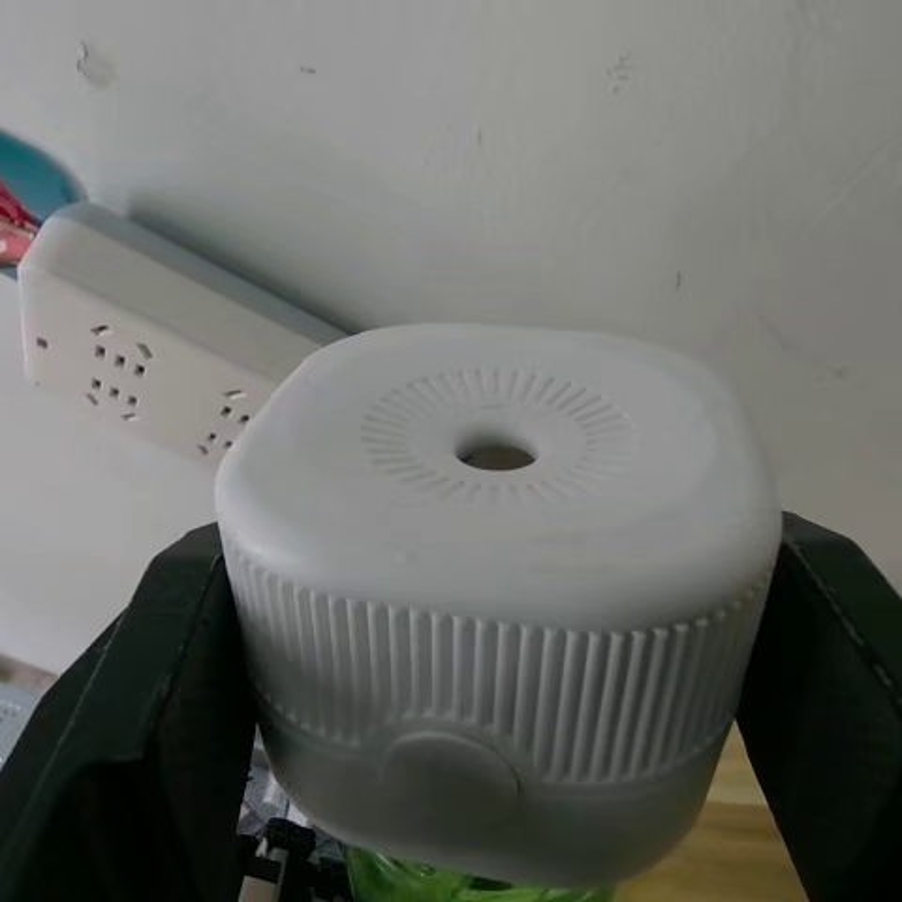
From the look of it, the mosquito repellent heater is 2.6in from the camera.
Width-wise, the mosquito repellent heater comes in at 2.0in.
